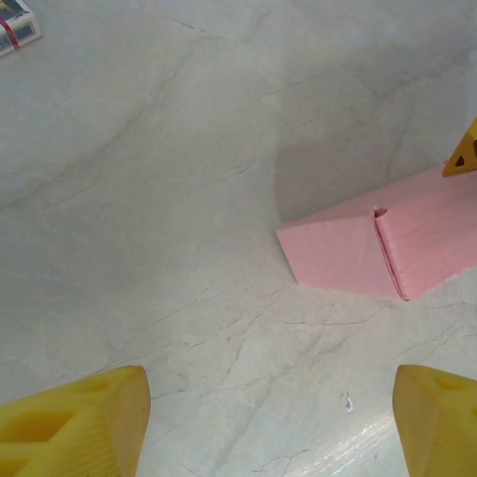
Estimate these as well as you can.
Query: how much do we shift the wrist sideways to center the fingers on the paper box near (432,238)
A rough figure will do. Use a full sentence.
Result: The horizontal offset in the image from the tool tip to the paper box near (432,238) is 3 in to the right.
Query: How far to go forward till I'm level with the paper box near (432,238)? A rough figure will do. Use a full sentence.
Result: The remaining forward travel before the fingers are even with the paper box near (432,238) is 3 in.
